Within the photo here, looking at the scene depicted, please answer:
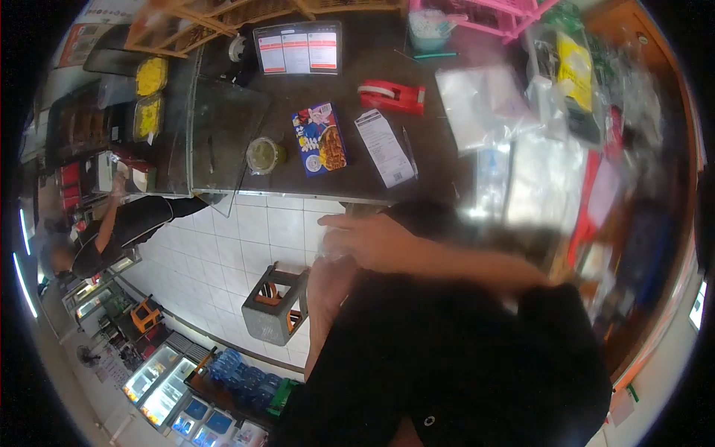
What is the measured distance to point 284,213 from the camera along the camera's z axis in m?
1.585

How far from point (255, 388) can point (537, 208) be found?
9.827 feet

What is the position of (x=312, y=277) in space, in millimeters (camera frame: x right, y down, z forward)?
(-89, 96, 383)

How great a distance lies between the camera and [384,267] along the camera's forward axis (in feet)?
1.166

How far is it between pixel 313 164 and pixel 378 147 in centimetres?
17.2

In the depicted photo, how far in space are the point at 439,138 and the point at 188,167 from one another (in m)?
0.870

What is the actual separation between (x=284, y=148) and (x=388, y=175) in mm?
315

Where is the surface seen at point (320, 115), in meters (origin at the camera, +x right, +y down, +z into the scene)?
(-0.109, -0.266, 0.525)

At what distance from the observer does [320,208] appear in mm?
1581

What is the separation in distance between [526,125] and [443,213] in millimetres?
337

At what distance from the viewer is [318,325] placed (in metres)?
0.387

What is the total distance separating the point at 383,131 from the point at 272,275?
150.8cm

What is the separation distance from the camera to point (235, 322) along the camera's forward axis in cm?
192.4

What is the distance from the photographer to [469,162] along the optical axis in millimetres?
551

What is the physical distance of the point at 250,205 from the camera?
5.170 ft

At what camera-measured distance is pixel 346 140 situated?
57.4 cm

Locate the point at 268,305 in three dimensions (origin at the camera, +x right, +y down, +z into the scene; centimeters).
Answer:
(-61.2, 53.7, 131.6)

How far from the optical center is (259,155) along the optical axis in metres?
0.533
